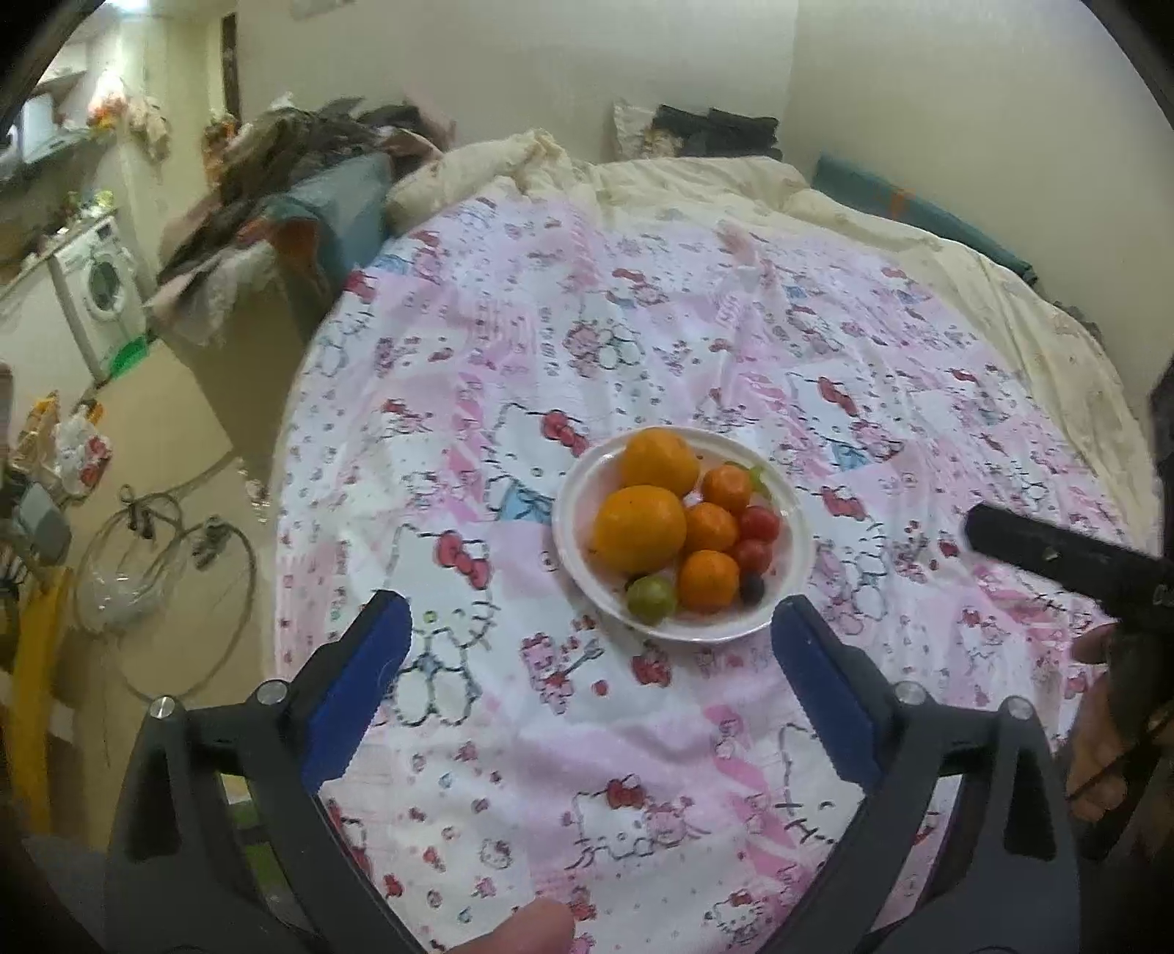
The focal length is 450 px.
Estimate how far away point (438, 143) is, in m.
0.984
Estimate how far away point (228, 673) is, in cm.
62.2
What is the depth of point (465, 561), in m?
0.290
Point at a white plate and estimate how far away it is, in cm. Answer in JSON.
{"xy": [593, 478], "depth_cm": 35.6}
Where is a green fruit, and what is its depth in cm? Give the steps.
Location: (654, 594)
Opposite edges: (626, 600), (676, 600)
Apparent size = 676 − 626 = 50 px
Physical size ≈ 3.1 cm
Distance from the camera = focal length × physical size / apparent size = 450 × 3.1 / 50 = 27.9 cm
